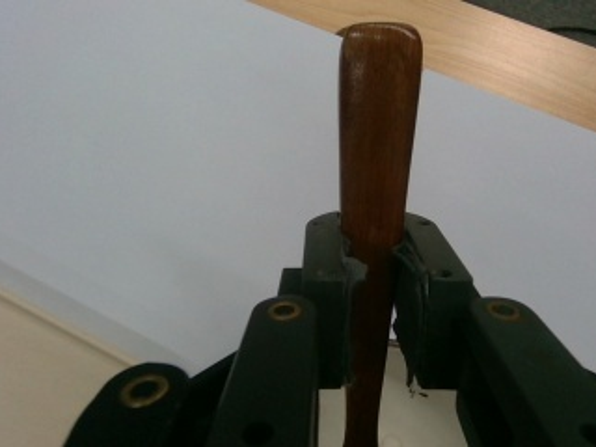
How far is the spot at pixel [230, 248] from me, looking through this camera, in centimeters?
It's about 23.0 centimeters away.

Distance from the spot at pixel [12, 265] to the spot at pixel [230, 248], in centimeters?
Around 11.8 centimeters, point to point.

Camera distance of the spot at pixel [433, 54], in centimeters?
29.3 centimeters from the camera.

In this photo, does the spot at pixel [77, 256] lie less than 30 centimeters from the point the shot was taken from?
yes

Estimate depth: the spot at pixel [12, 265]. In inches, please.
Approximately 9.2 inches.

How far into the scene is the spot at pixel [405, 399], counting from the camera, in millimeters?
Its depth is about 195 millimeters.

